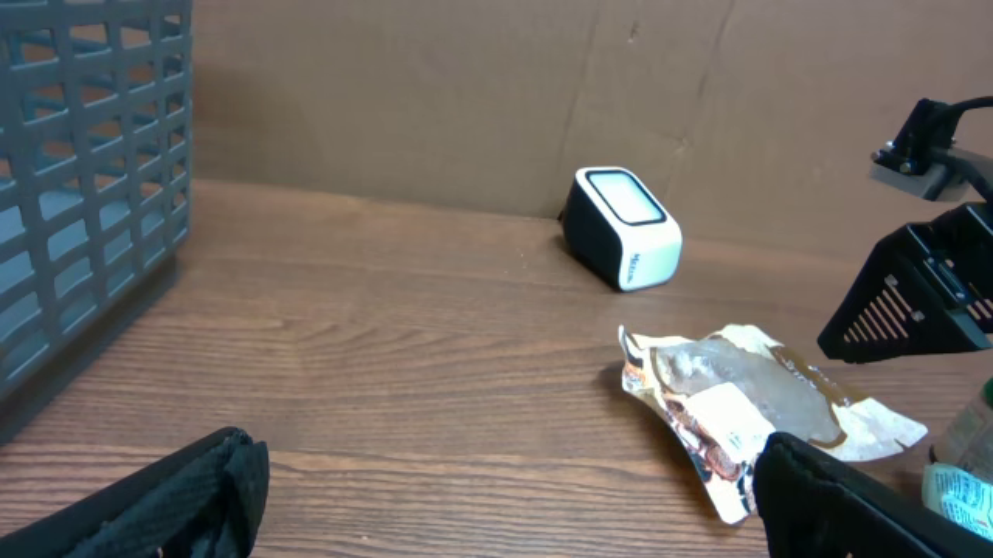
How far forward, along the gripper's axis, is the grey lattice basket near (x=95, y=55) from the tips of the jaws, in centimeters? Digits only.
20.6

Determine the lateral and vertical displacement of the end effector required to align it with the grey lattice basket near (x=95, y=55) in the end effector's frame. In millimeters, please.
left: 203, up: 64

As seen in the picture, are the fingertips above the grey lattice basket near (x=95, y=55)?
no

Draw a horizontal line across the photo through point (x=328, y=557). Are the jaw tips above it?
yes

